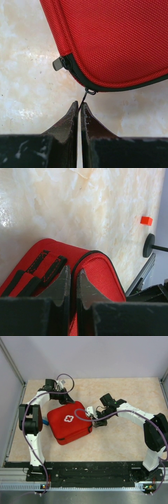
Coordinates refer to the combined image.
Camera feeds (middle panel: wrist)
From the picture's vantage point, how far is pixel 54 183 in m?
0.203

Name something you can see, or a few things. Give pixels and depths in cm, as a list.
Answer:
- black-trimmed handle straps [37, 273]: 15.7 cm
- small orange-red block [146, 220]: 54.0 cm

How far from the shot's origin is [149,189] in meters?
0.537

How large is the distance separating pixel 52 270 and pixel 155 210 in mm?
653

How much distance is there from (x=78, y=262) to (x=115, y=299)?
0.301ft

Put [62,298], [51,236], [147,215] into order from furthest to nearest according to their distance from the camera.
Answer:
[147,215]
[51,236]
[62,298]

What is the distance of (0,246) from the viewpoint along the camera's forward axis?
0.538 ft

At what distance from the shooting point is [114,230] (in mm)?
393

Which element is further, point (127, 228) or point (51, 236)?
point (127, 228)

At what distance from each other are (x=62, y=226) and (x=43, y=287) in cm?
12.0

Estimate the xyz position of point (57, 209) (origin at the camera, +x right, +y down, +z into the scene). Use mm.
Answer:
(-40, -62, 219)

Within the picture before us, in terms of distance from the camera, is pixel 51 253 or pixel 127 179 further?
pixel 127 179

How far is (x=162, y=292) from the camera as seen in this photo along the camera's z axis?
31.1cm

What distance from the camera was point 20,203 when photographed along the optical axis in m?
0.171

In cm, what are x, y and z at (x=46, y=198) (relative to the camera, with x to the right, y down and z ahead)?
(-5.0, -7.2, 19.9)

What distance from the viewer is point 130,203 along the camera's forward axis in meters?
0.432

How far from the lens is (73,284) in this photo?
0.319ft

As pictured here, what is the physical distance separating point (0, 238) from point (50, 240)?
0.063 metres
